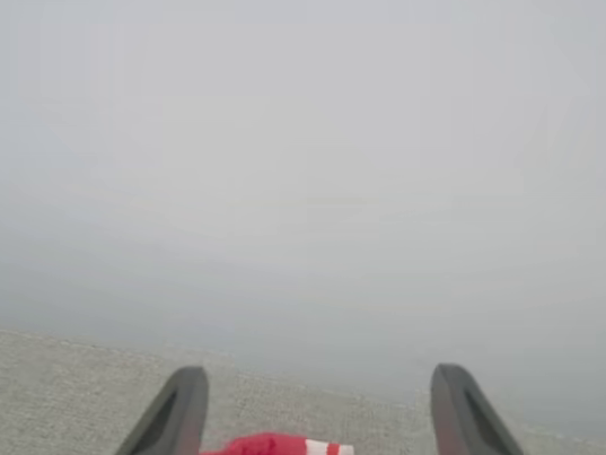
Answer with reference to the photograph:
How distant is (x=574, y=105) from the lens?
0.268 m

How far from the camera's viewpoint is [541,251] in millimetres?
298

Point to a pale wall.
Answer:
(307, 103)

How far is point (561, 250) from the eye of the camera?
0.294 meters

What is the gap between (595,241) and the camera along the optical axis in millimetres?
289

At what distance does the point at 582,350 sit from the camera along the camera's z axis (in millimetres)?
327

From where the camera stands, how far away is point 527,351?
13.10 inches
